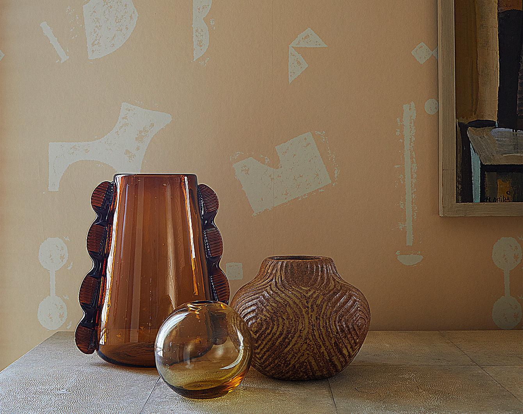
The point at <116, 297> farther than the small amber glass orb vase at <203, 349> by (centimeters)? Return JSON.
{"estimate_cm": 15.3}

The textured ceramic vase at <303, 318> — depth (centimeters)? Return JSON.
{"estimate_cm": 106.6}

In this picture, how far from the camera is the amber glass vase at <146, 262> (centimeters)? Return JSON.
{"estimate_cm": 116.1}

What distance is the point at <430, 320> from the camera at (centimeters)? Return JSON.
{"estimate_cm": 141.9}

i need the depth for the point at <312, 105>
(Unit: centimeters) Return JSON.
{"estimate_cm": 140.9}

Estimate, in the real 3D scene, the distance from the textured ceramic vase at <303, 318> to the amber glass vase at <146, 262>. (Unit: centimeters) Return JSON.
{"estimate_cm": 27.7}

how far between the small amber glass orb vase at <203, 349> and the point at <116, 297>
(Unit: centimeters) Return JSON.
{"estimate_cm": 22.5}

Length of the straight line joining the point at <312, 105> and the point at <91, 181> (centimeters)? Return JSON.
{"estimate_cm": 46.5}

